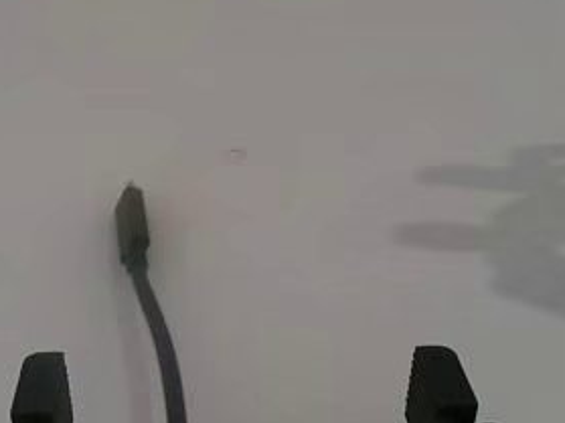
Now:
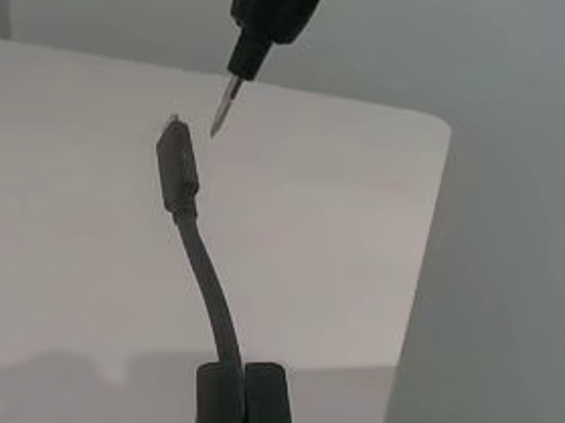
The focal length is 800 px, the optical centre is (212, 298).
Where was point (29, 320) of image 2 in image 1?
[404, 157]
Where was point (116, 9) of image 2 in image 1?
out of view
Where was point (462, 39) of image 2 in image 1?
out of view
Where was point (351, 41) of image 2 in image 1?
out of view
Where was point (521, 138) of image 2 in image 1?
out of view
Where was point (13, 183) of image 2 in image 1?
out of view
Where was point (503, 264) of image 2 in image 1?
out of view
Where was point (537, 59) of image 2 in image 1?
out of view
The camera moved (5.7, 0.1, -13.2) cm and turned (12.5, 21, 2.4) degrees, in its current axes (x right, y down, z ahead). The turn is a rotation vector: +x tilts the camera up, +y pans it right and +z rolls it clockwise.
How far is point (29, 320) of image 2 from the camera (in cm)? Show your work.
Same point in image 1: (404, 157)
Lens distortion: small
Without the rotation = (404, 157) rotated by (-12.5, -21, -2.4) degrees = (103, 334)
Disparity in x = 103 − 29 = 74 px
Pixels from centre = 103 − 212 = -109 px
Depth = (focal length × move right − pixels from centre × move ahead) ÷ disparity = (800 × 5.7 − (-109) × (-13.2)) ÷ 74 = (4560 − 1438.8) ÷ 74 = 3121.2 ÷ 74 = 42.2 cm
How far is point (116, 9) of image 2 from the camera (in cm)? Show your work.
Same point in image 1: out of view, so can't triangulate
Depth ≈ 84.4 cm
